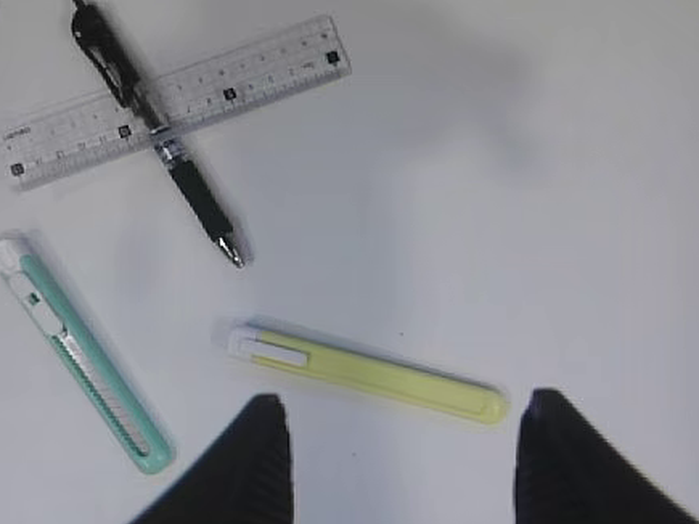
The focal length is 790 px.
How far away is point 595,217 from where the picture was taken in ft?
1.141

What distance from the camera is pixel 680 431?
13.55 inches

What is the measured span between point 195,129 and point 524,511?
29.3 centimetres

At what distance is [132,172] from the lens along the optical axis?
378 mm

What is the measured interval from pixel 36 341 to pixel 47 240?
1.89 inches

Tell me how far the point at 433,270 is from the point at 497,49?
105 millimetres

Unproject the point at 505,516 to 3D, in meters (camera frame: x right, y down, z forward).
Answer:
(0.071, 0.115, 0.356)

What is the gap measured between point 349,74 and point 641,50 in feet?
0.432

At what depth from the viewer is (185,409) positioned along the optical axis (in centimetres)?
37.7

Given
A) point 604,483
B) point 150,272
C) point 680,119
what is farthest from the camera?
point 150,272

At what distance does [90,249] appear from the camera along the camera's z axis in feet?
1.252

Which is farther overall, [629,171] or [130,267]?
[130,267]

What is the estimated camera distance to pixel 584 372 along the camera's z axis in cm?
35.0

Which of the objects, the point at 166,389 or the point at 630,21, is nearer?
the point at 630,21

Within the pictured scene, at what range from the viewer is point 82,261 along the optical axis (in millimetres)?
382

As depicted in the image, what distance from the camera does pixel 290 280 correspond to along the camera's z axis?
1.208 ft

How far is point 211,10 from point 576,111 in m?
0.174

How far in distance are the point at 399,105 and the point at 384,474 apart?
170 mm

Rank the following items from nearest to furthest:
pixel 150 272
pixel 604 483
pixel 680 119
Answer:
pixel 604 483
pixel 680 119
pixel 150 272

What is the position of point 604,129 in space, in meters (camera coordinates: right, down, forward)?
(0.115, -0.059, 0.346)

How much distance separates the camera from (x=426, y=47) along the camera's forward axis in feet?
1.171

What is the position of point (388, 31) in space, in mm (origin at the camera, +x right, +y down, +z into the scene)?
(18, -106, 359)

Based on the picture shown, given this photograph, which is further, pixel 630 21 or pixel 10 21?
pixel 10 21
